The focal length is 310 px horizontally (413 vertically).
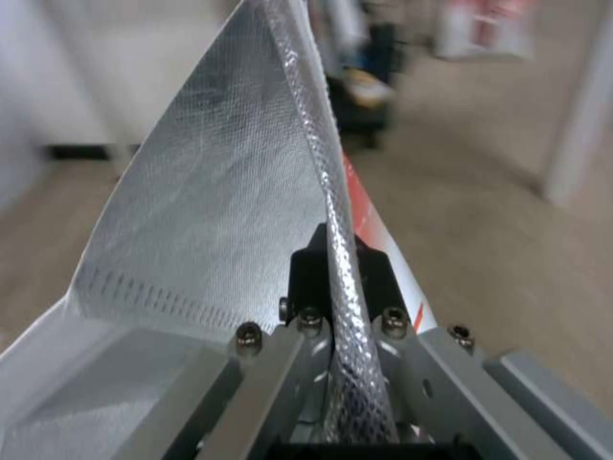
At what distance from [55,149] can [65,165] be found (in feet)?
0.341

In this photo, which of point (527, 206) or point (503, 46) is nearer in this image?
point (527, 206)

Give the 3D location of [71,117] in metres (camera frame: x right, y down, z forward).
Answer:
(-0.878, -0.312, 1.132)

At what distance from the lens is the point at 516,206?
0.720 metres

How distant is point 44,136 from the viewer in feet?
3.934

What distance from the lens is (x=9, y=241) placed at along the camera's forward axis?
948 millimetres

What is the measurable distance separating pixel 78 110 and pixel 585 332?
1504 millimetres

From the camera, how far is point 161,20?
840 millimetres

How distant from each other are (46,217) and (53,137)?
359mm

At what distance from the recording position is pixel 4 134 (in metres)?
1.054

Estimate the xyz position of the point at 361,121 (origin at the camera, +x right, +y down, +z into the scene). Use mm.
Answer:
(156, -239, 917)

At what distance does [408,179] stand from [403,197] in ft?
0.198

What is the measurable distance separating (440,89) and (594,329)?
77.3 centimetres

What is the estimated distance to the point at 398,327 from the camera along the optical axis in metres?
0.093

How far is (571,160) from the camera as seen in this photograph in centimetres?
63.2

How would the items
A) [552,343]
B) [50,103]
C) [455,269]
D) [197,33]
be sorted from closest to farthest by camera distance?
[552,343], [455,269], [197,33], [50,103]

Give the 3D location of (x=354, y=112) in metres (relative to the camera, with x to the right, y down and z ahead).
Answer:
(0.138, -0.267, 0.948)

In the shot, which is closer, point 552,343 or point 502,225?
point 552,343

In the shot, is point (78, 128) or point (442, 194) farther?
point (78, 128)

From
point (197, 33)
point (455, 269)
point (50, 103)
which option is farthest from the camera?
point (50, 103)

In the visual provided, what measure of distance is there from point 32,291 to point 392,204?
0.964 m

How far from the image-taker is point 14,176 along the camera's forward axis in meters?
1.089

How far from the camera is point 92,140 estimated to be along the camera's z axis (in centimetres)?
117.0
